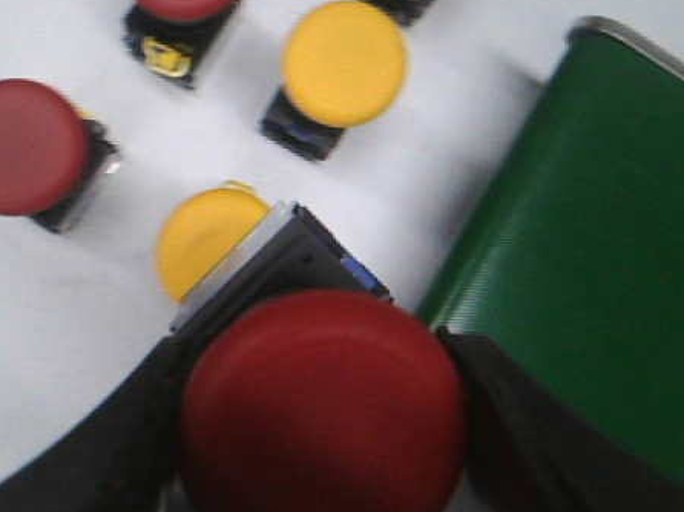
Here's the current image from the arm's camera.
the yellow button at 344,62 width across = 4 cm
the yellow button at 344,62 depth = 22 cm
